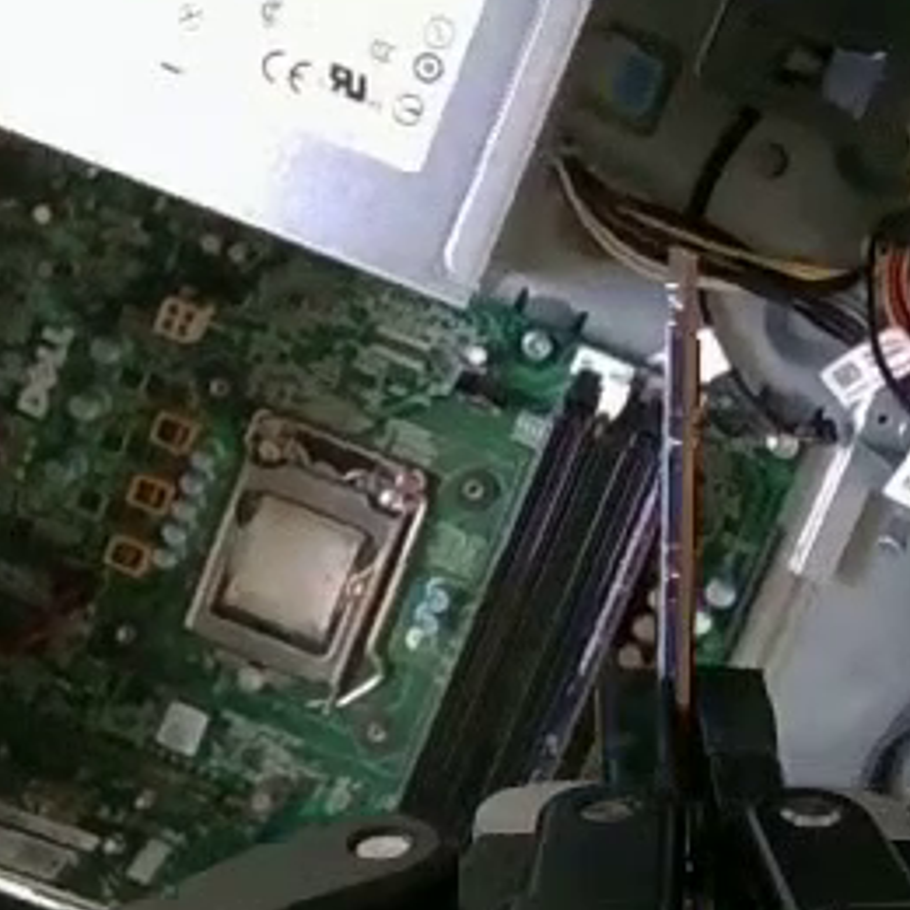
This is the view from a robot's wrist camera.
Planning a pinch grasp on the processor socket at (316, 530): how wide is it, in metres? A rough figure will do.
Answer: Somewhere near 0.05 m.
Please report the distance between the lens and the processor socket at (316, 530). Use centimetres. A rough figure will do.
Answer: 38 cm from the camera.
